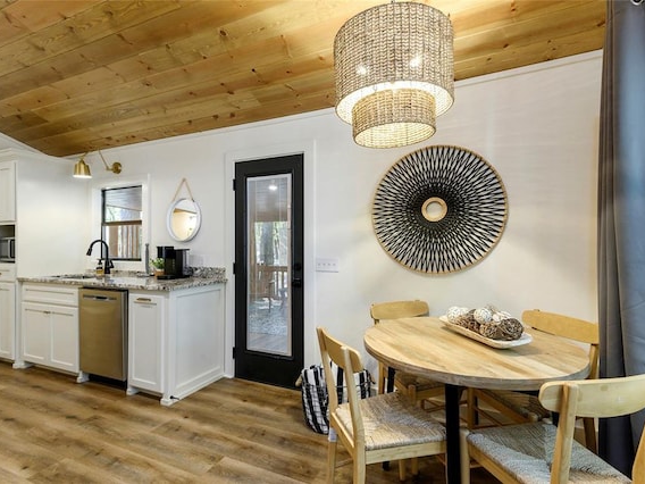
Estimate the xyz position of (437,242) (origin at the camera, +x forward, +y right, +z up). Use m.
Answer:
(2.35, 0.84, 0.00)

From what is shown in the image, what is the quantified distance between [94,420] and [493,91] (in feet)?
12.0

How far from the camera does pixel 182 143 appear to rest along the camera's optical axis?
3.48m

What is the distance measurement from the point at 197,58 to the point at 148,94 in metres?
0.75

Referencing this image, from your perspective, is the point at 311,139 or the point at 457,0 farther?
the point at 311,139

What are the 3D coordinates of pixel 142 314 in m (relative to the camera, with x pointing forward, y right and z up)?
(2.79, -1.47, -0.59)

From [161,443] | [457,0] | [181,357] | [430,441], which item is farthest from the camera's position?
[181,357]

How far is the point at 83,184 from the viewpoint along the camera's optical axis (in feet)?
13.6

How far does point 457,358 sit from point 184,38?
8.40 ft

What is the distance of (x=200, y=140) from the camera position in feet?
11.1

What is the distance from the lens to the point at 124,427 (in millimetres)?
2330

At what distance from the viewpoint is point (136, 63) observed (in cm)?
254

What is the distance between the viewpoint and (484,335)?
1.48 meters

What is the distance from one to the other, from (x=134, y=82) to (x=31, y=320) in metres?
2.62

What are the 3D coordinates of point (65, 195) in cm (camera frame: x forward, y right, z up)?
(397, -297, 53)

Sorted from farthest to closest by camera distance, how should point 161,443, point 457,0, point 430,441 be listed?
point 161,443, point 457,0, point 430,441

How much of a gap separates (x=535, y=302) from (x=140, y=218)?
12.8ft

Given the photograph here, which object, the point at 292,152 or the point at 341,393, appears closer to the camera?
the point at 341,393

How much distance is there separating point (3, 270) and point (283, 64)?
12.1 feet

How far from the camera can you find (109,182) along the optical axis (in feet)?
13.0

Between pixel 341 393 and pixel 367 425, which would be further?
pixel 341 393

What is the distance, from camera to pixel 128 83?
2.79m

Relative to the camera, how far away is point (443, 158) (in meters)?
2.33
